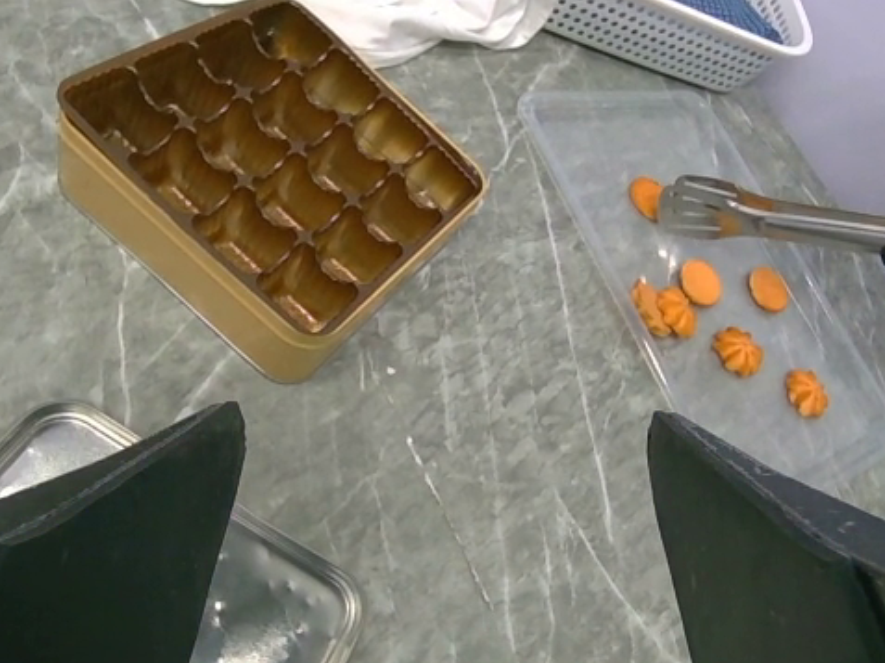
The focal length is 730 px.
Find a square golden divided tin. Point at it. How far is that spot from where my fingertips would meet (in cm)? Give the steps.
Where the fingertips would meet: pixel (443, 425), depth ≈ 14.9 cm
Square golden divided tin: pixel (238, 149), depth ≈ 41.1 cm
Ahead = object depth − fingertip depth = 41.1 − 14.9 = 26.2 cm
Right of the fingertips ≈ -12.7 cm
Down from the fingertips ≈ -12.5 cm
Total distance = √(ahead² + right² + down²) = √(26.2² + (-12.7)² + (-12.5)²) = 31.7 cm
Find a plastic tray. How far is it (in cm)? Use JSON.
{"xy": [600, 140], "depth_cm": 63.8}
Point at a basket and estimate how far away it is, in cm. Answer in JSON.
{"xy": [609, 13], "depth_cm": 64.1}
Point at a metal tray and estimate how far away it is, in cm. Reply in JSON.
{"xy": [279, 630], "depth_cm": 34.7}
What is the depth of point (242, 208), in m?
0.392
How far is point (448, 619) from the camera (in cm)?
38.7
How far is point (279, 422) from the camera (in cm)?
39.4
